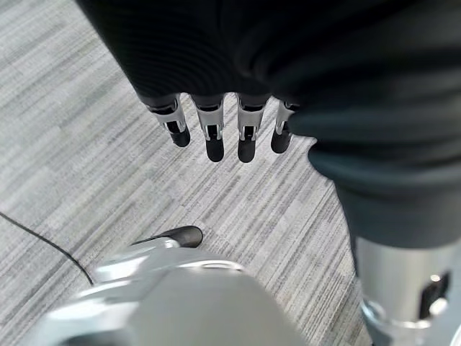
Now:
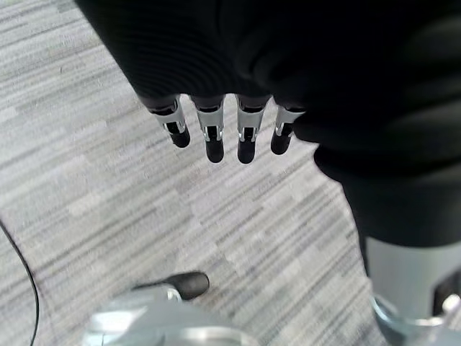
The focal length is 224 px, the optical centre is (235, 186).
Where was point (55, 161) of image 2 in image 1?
[19, 179]
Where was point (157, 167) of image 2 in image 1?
[124, 161]
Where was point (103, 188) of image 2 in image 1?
[75, 194]
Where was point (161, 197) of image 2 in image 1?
[137, 189]
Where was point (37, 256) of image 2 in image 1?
[29, 275]
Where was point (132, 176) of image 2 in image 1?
[102, 176]
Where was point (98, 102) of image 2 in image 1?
[46, 110]
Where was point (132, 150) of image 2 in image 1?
[95, 150]
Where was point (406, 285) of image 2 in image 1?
moved
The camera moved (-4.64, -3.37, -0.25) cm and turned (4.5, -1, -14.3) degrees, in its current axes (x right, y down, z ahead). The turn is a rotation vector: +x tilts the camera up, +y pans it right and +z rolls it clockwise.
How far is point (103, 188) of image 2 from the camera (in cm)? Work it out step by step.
Same point in image 1: (75, 194)
Lens distortion: small
With the camera's turn undone = (75, 194) rotated by (-4.5, 1, 14.3) degrees = (82, 172)
Disparity in x = 82 − 103 = -21 px
Pixels from centre = 82 − 235 = -153 px
Depth = (focal length × move right − pixels from centre × move ahead) ÷ disparity = (224 × (-4.64) − (-153) × (-0.25)) ÷ (-21) = (-1039.36 − 38.25) ÷ (-21) = -1077.61 ÷ (-21) = 51.3 cm
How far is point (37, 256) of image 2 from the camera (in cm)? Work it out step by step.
Same point in image 1: (29, 275)
Lens distortion: small
With the camera's turn undone = (29, 275) rotated by (-4.5, 1, 14.3) degrees = (13, 240)
Disparity in x = 13 − 37 = -24 px
Pixels from centre = 13 − 235 = -222 px
Depth = (focal length × move right − pixels from centre × move ahead) ÷ disparity = (224 × (-4.64) − (-222) × (-0.25)) ÷ (-24) = (-1039.36 − 55.5) ÷ (-24) = -1094.86 ÷ (-24) = 45.6 cm
